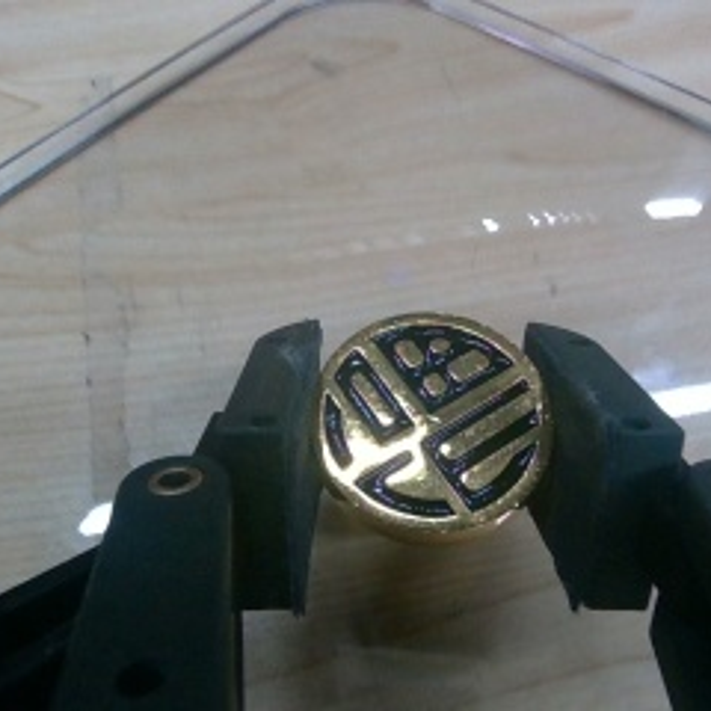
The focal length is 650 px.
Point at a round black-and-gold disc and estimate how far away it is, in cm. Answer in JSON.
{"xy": [434, 431], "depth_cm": 8.5}
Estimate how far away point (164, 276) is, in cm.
14.2
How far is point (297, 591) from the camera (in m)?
0.078
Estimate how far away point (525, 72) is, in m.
0.176
